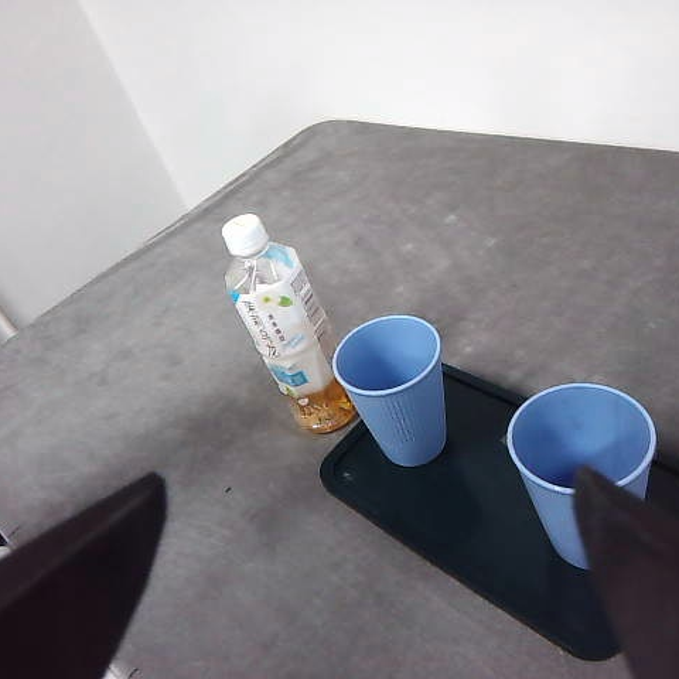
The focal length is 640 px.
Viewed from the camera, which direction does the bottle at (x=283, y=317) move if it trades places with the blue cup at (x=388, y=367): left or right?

Right.

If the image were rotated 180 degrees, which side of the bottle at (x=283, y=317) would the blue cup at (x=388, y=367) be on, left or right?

Left.

